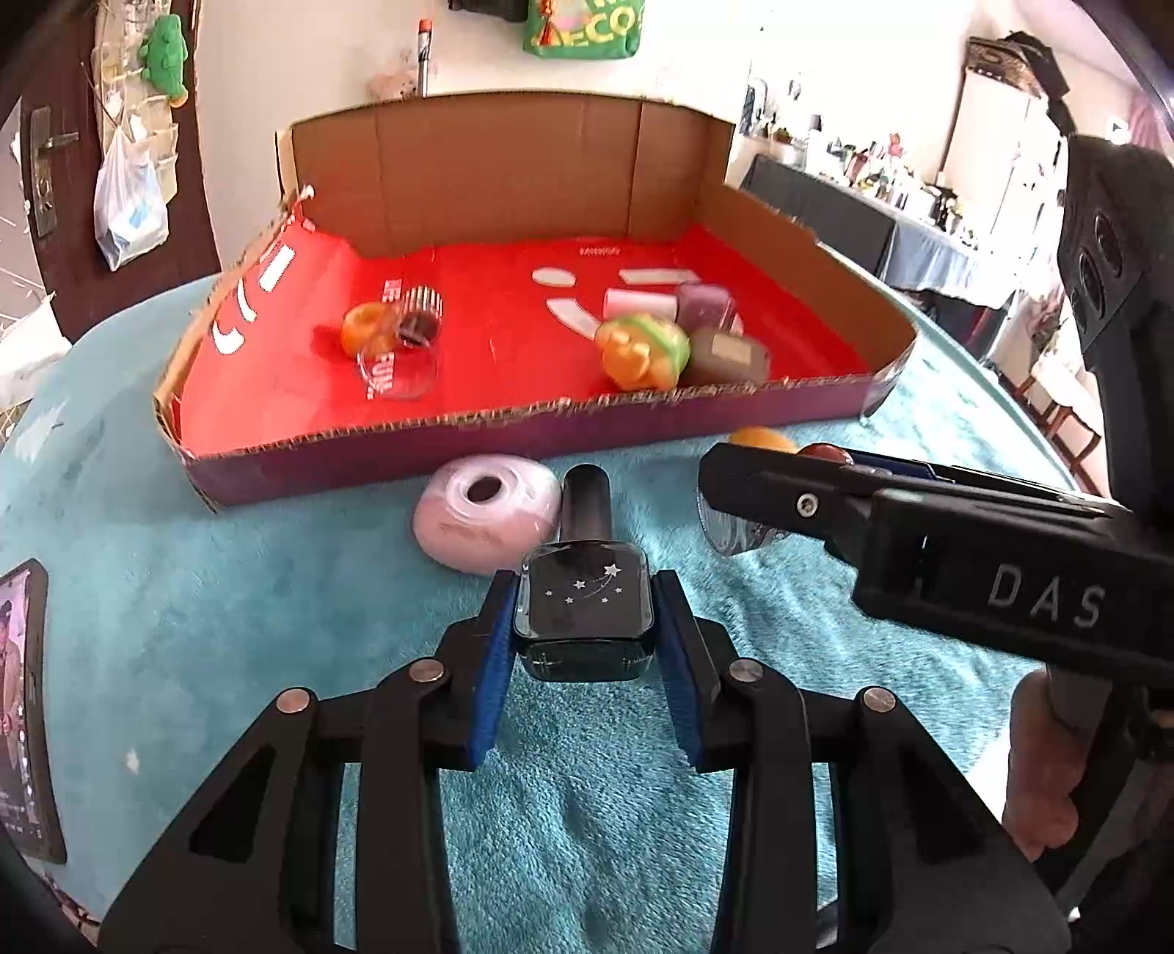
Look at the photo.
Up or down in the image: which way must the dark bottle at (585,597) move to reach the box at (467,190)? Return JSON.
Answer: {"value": "up"}
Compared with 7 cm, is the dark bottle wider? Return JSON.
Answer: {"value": false}
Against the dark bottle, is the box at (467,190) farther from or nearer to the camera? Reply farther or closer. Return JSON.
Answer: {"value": "farther"}
